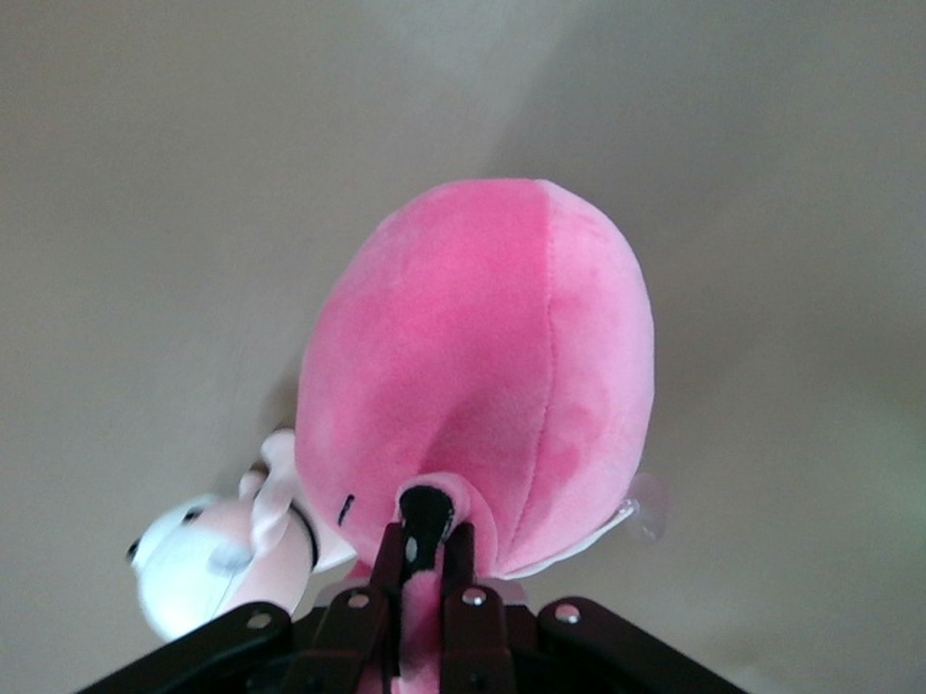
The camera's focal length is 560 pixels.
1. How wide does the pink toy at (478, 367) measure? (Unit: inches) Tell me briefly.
Best guess: 4.4 inches.
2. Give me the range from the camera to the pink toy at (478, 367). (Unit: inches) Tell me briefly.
It's 6.3 inches away.
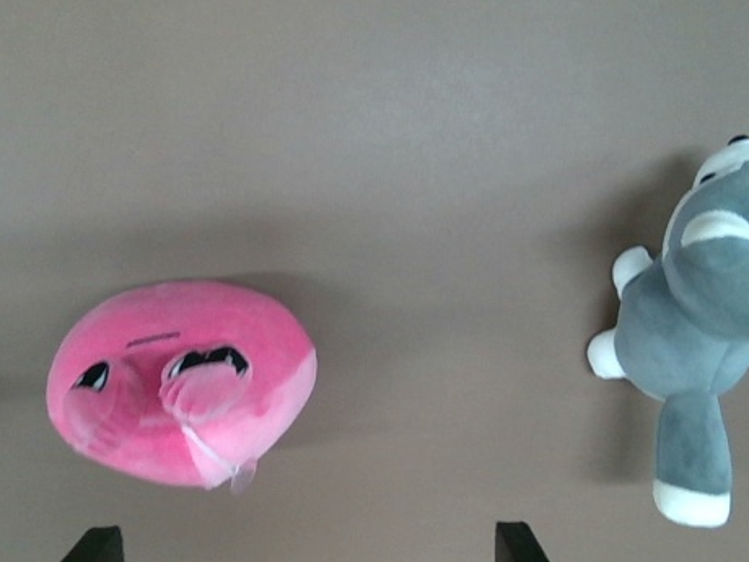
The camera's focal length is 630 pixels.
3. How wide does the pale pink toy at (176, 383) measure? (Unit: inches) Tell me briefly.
Best guess: 6.6 inches.
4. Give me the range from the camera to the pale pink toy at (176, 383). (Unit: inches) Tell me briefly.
It's 13.5 inches away.
